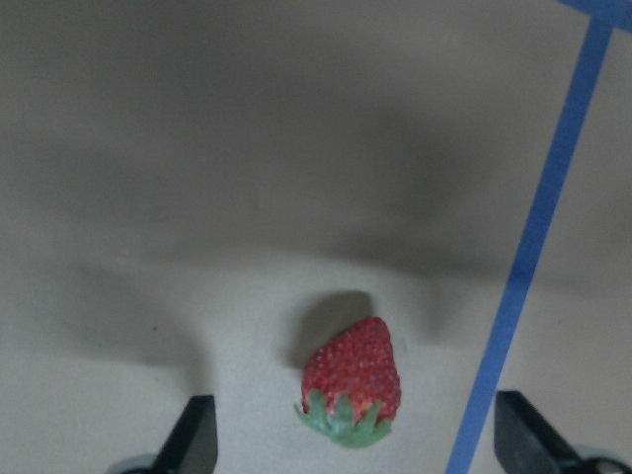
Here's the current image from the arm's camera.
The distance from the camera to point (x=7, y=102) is 12.2 cm.
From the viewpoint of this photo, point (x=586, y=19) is 15.0 cm away.
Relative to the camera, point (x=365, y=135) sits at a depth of 14.3 cm.
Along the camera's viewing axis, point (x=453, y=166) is 15.1 cm out.
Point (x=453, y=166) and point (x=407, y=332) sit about 5.8 cm from each other.
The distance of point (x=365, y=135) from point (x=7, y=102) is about 10.1 cm.
